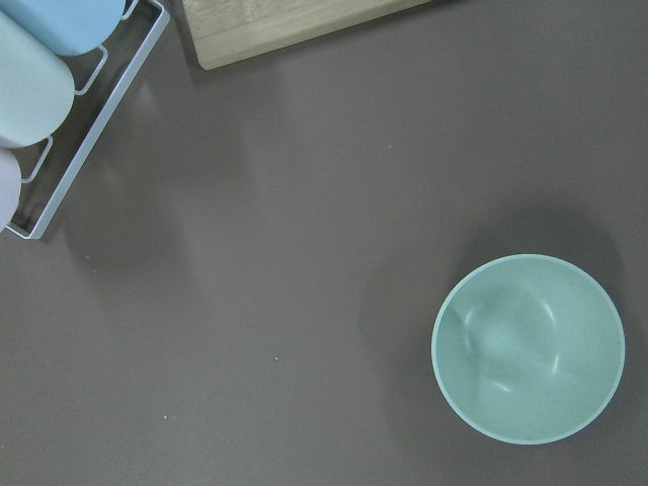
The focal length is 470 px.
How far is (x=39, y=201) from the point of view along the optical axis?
406 millimetres

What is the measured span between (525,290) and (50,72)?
0.384 metres

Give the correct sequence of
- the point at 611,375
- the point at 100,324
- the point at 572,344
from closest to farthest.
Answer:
the point at 611,375
the point at 572,344
the point at 100,324

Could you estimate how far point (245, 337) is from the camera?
1.310 feet

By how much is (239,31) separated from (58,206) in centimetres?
21.5

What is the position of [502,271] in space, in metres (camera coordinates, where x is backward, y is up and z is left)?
(-0.369, -0.020, -0.140)

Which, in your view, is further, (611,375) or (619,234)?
(619,234)

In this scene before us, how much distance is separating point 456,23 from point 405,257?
0.197 metres

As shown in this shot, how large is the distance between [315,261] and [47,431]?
0.278m

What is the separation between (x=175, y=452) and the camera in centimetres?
40.3

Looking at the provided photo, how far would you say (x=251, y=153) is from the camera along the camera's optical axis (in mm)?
398

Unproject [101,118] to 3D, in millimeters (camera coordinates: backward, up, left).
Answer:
(-398, 107, 188)

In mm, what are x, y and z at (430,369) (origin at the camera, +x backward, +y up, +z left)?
(-393, -103, -89)

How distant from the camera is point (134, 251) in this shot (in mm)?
404

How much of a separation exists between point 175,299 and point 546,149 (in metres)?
0.333

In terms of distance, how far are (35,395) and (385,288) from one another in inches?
12.52

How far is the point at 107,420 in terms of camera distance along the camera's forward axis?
406mm

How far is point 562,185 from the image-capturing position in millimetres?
385

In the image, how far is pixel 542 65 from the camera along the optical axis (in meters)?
0.384

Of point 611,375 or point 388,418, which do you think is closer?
point 611,375

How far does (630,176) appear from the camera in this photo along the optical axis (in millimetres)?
381

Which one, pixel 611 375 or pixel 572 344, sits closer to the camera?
pixel 611 375

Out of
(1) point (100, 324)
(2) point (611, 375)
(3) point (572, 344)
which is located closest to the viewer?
(2) point (611, 375)
